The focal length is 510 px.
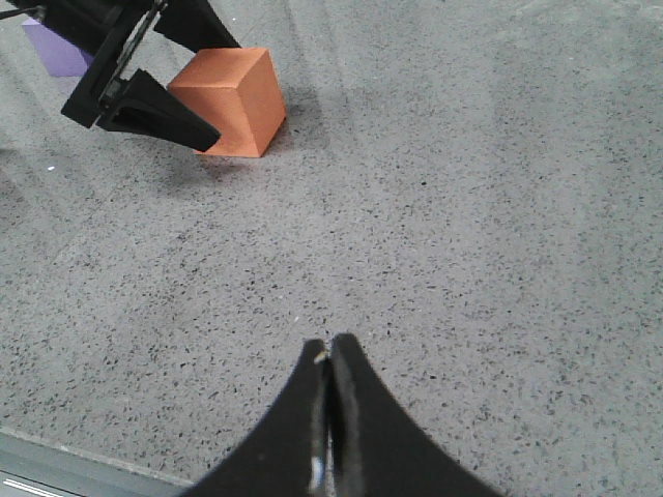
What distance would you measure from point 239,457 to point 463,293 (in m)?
0.223

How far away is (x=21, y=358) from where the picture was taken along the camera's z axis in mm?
294

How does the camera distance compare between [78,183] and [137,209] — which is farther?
[78,183]

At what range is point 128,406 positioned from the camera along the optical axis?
0.855 ft

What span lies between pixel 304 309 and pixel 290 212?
8.4 centimetres

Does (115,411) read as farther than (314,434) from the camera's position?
Yes

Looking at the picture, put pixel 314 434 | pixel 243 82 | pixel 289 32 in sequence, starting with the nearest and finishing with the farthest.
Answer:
pixel 314 434
pixel 243 82
pixel 289 32

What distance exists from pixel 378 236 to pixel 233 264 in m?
0.093

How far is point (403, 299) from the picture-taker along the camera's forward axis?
0.280 meters

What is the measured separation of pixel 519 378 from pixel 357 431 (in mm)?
186

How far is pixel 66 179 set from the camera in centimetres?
42.1

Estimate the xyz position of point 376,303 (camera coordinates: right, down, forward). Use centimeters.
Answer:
(2.7, 3.7, 28.1)

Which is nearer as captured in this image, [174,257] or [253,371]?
[253,371]

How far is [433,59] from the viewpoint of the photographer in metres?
0.465

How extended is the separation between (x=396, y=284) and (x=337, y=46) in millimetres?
319

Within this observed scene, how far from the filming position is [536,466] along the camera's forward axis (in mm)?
210

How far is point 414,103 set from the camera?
1.374ft

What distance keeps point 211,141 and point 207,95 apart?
0.032 metres

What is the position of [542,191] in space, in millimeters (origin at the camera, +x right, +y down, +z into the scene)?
(135, -29, 322)

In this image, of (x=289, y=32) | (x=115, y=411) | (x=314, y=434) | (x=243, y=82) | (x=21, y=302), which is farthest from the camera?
(x=289, y=32)

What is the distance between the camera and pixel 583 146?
1.135 feet

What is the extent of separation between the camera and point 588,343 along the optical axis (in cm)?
24.4

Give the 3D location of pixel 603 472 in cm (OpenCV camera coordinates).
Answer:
(10.9, 9.4, 20.4)
